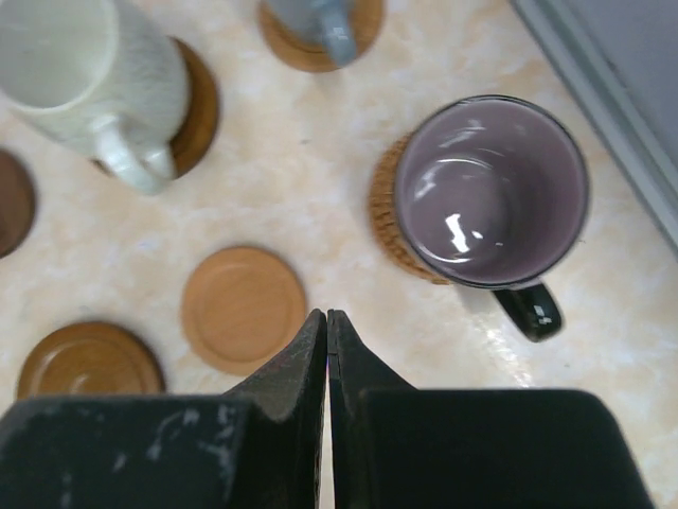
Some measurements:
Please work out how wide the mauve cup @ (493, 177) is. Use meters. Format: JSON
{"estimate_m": 0.087}
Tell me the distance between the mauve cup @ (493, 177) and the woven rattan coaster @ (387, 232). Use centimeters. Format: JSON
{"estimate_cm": 7.6}
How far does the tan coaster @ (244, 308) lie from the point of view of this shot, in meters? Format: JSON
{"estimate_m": 0.290}
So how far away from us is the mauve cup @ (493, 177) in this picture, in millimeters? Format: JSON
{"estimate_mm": 243}
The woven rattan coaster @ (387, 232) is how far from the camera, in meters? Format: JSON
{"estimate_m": 0.282}
